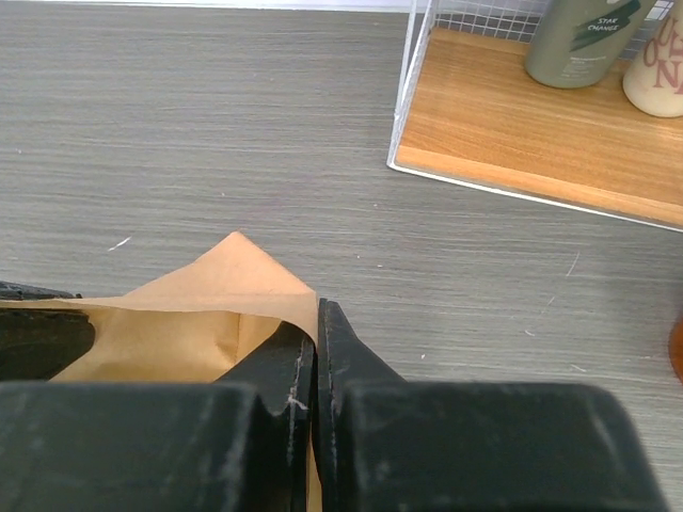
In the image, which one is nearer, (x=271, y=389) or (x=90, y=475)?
(x=90, y=475)

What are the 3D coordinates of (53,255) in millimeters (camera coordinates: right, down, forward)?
(-286, 0, 446)

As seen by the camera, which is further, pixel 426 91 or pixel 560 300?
pixel 426 91

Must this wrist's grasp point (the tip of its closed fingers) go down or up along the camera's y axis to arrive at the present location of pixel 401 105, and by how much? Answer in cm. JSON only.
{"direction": "up", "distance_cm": 15.1}

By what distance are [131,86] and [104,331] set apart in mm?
464

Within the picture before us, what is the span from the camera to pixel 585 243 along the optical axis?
17.31 inches

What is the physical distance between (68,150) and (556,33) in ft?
1.69

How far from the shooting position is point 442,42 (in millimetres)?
522

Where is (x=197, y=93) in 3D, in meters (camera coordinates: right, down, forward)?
(-0.164, -0.185, 0.519)

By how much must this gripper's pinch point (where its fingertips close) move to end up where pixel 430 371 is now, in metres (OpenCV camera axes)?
(0.084, 0.082, 0.249)

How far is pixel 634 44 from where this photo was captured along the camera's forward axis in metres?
0.48

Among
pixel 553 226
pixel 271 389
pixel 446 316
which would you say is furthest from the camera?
pixel 553 226

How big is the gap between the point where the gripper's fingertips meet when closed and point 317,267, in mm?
288

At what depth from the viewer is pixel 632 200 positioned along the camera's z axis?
442mm

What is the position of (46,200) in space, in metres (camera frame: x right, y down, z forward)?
(-0.310, -0.059, 0.470)

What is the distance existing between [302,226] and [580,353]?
0.27m

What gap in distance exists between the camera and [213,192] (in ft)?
1.54

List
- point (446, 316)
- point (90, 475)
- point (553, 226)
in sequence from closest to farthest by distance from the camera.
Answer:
point (90, 475) → point (446, 316) → point (553, 226)

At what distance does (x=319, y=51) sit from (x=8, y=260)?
40.3 centimetres

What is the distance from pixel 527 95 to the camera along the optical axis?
19.31 inches

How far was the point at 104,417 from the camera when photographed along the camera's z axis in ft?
0.10

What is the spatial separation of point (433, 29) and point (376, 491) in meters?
0.58

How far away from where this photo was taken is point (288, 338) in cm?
10.6

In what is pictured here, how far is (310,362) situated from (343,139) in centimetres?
42.4

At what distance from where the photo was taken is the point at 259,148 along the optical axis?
0.49 metres

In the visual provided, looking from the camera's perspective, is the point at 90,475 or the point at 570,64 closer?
the point at 90,475

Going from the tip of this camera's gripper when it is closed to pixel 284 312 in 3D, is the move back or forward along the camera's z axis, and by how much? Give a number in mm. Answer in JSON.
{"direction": "back", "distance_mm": 26}
